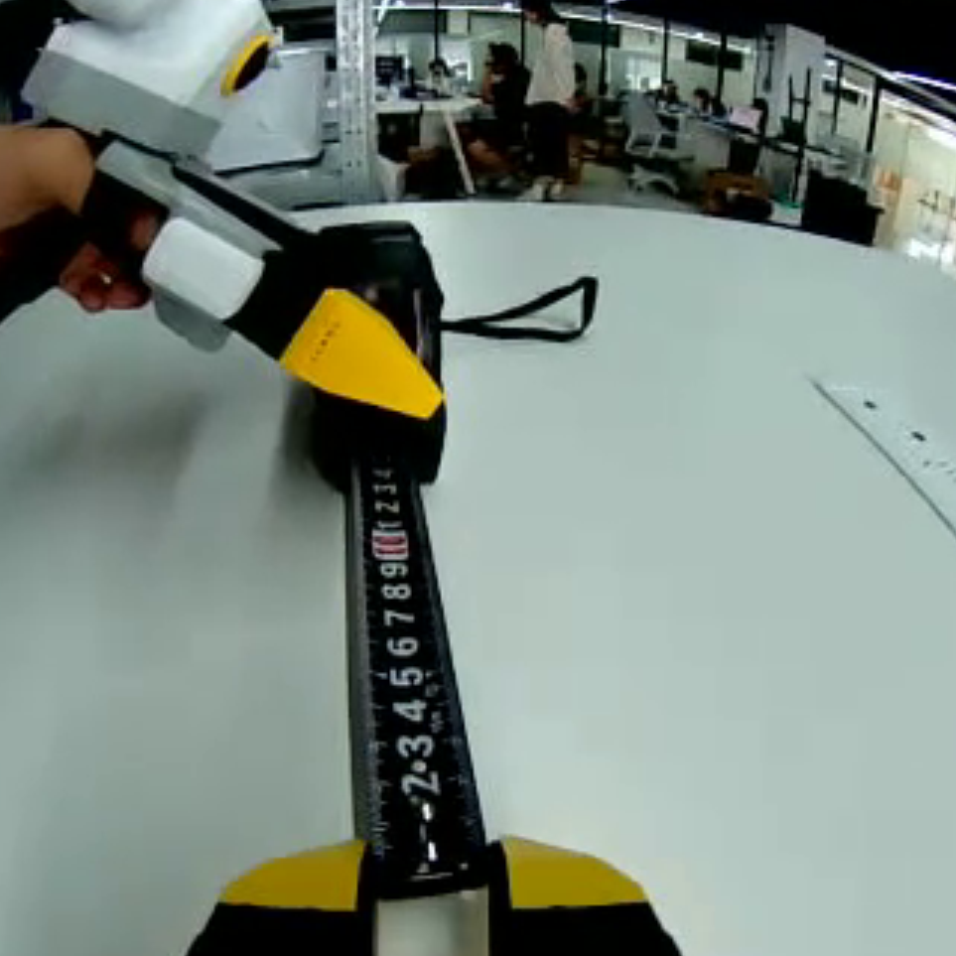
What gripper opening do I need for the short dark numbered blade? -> 1.0 inches
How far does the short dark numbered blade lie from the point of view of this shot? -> 4.7 inches
